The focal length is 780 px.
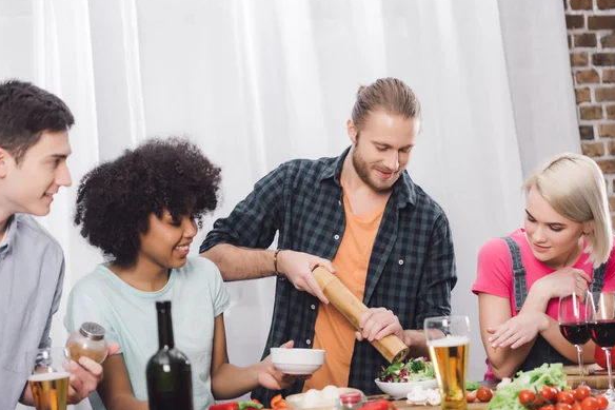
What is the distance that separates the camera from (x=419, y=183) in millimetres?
3305

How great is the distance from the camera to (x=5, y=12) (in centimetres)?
281

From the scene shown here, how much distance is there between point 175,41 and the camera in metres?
3.01

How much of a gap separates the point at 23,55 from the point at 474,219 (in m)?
1.92

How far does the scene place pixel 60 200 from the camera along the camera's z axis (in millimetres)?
2797

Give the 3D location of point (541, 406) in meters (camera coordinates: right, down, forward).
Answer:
(0.49, 0.42, 1.61)

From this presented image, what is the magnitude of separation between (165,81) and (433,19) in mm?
1203

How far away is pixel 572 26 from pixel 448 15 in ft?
2.14

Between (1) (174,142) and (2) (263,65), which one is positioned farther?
(2) (263,65)

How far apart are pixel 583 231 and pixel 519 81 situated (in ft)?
4.22

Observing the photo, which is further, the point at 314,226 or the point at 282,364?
the point at 314,226

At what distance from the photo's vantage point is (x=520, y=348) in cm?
232

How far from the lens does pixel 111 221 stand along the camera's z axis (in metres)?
2.14

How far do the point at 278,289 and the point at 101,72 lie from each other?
40.9 inches

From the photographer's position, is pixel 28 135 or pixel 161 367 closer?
pixel 161 367

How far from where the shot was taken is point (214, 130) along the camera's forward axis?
3034mm

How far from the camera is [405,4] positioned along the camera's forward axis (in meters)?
3.36

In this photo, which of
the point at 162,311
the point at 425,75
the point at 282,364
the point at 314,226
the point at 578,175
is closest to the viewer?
the point at 162,311

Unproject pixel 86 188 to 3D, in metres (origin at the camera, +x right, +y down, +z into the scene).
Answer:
(-0.63, -0.05, 2.23)

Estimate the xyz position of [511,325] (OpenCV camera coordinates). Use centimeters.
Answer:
(58, 34, 221)

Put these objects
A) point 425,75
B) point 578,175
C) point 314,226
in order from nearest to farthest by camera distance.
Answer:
point 578,175, point 314,226, point 425,75

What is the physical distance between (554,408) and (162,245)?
1079 mm

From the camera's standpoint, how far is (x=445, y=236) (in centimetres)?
277
